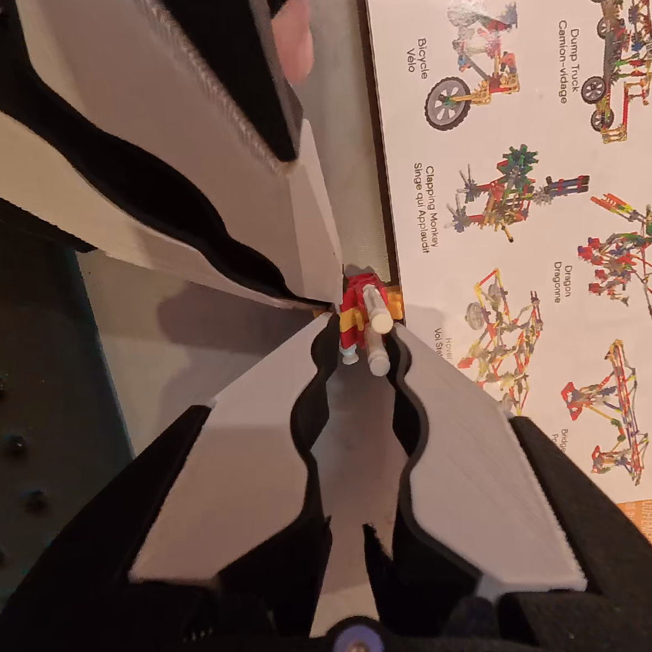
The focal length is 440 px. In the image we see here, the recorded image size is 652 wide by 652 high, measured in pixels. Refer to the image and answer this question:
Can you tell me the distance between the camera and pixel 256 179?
0.09 metres

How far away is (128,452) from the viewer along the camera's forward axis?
0.18 meters

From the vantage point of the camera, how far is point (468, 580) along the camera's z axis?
6.0cm

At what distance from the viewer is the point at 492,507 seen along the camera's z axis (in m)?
0.07

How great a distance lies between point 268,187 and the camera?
0.294 ft

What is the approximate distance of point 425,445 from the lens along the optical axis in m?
0.08

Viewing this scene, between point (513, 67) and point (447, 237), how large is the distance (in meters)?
0.05

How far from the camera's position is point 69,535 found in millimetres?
69

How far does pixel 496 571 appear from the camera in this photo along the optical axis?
59 millimetres

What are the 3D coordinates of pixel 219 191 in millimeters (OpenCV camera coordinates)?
(-20, -25, 92)

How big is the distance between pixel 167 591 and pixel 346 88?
151 mm

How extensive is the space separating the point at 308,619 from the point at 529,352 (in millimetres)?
155

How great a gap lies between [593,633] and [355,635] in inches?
1.22

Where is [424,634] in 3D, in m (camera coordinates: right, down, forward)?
(0.043, 0.133, 0.175)

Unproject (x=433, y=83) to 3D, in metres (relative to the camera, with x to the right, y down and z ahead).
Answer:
(0.035, -0.075, 0.144)

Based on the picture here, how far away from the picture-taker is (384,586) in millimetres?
188
